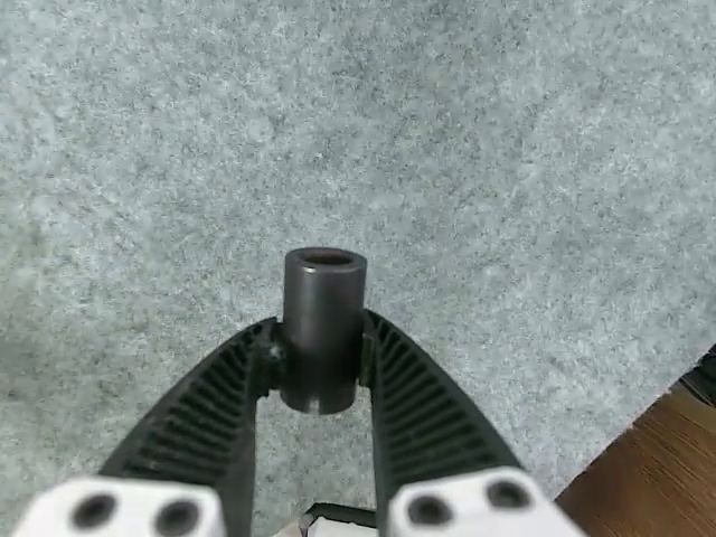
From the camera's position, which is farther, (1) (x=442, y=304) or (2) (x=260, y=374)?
(1) (x=442, y=304)

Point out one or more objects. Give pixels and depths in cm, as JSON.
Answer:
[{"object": "upright black sleeve", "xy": [322, 320], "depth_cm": 11.5}]

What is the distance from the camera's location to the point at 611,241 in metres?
0.228

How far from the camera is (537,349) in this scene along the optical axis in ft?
0.777

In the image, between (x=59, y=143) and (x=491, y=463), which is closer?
(x=491, y=463)

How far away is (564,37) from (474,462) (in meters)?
0.194

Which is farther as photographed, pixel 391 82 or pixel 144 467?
pixel 391 82

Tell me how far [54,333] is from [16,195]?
0.066m

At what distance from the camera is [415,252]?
0.758 ft

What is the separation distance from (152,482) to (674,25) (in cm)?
25.0

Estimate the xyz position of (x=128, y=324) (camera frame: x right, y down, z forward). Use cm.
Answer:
(-10.5, 3.0, 24.0)

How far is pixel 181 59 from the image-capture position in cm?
22.0

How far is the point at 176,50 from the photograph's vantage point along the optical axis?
0.219m

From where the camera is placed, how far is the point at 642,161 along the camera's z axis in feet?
0.727

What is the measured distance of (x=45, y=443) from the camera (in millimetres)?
251

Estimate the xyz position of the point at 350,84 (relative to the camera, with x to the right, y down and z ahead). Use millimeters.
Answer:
(0, -76, 220)

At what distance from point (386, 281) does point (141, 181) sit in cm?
11.9

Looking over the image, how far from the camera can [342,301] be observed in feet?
0.377
